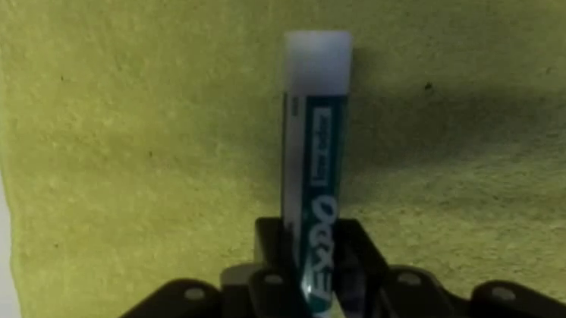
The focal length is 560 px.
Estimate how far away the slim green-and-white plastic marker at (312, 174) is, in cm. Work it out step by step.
Real span ≈ 1.6 cm
Edge pixels: (282, 173), (339, 175)
Span in the image = √((339 − 282)² + (175 − 173)²) = 57 px
Depth = focal length × real span ÷ span in the image = 560 × 1.6 ÷ 57 = 15.7 cm
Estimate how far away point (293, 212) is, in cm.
15.8
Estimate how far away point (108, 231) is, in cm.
21.7
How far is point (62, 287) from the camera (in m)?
0.23
